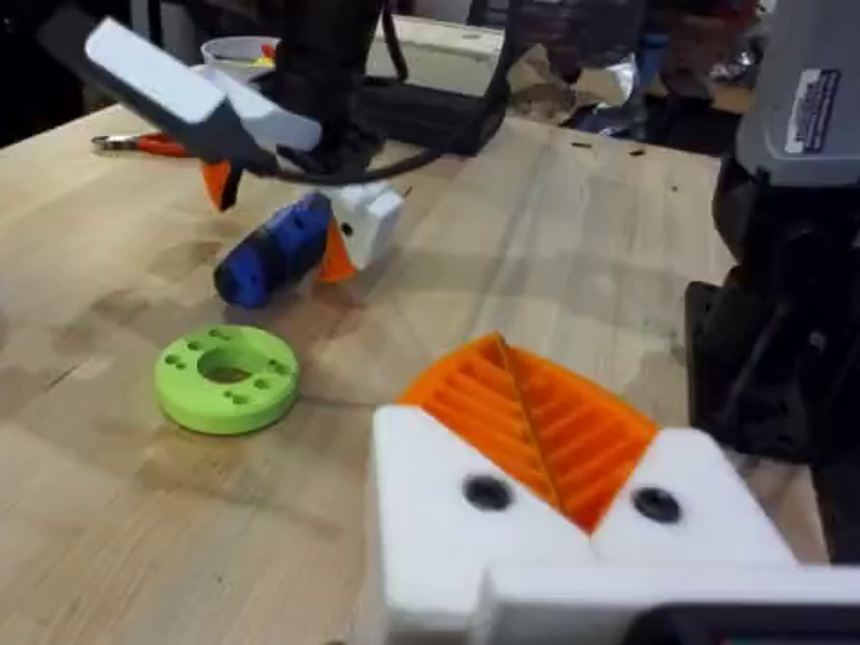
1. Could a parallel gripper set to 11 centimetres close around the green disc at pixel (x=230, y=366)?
yes
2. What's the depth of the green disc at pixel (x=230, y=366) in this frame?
16.9 inches
